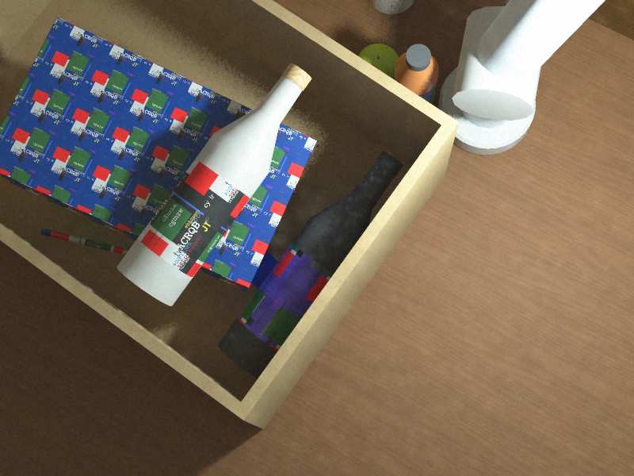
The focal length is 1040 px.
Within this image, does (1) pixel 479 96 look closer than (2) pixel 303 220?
Yes

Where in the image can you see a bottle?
(210,195)

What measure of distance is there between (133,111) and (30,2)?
0.31 metres

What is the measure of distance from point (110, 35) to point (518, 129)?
1.859 feet

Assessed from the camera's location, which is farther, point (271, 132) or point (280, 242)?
point (280, 242)

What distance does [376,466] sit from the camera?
1.29 m

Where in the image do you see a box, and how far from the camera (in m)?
(133, 143), 1.211 m

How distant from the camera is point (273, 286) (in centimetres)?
121.3

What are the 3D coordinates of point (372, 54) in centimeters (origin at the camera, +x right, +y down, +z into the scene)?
(7.2, -23.8, 135.4)

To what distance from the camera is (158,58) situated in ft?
4.66

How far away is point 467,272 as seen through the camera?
4.396ft

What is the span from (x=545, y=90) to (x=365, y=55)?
24.6cm

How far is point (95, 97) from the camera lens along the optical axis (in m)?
1.21

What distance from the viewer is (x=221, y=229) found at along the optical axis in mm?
1163

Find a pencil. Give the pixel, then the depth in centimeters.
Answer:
(83, 241), 136.1 centimeters

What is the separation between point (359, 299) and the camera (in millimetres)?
1338

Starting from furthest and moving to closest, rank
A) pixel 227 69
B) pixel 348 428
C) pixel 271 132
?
pixel 227 69 → pixel 348 428 → pixel 271 132

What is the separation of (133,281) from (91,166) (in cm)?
15.5

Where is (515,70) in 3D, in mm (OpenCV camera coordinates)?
(218, -184, 1146)

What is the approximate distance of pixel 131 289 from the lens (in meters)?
1.35
